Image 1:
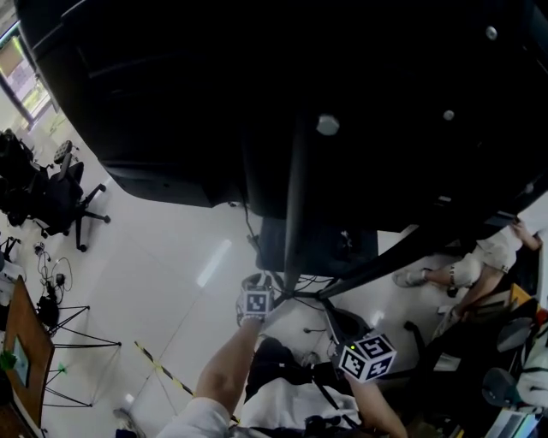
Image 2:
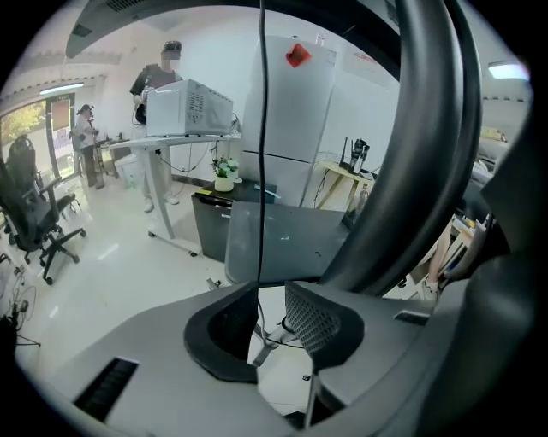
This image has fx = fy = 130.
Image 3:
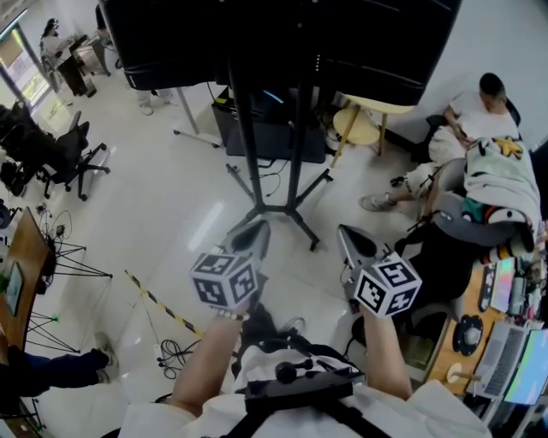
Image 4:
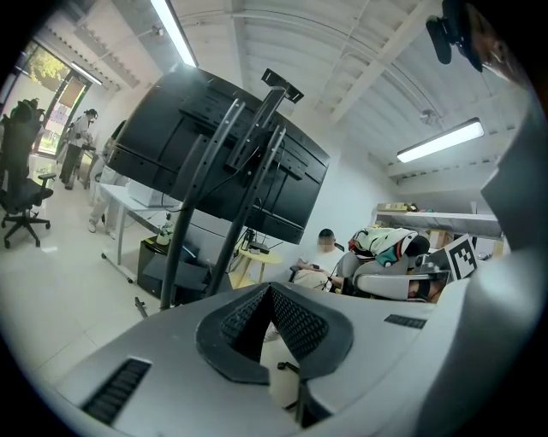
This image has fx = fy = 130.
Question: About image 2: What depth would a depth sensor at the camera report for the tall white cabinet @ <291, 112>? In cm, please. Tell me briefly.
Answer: Somewhere near 69 centimeters.

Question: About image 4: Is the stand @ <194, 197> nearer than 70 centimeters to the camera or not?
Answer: yes

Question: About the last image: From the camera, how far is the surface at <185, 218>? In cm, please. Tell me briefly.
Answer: 43 centimeters, roughly.

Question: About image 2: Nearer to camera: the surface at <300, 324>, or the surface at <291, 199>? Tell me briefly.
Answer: I'd say the surface at <300, 324>.

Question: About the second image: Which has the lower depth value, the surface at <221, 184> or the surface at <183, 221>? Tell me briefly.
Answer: The nearer one is the surface at <221, 184>.

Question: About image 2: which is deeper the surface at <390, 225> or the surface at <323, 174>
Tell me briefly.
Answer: I'd go with the surface at <323, 174>.

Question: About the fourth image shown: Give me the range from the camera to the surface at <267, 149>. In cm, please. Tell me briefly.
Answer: Roughly 53 centimeters from the viewpoint.

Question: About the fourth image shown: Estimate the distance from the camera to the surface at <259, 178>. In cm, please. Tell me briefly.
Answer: I'd say 52 centimeters.

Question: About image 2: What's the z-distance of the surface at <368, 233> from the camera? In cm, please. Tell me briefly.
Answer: I'd say 10 centimeters.

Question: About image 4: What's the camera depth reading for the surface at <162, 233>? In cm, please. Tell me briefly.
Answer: I'd say 91 centimeters.

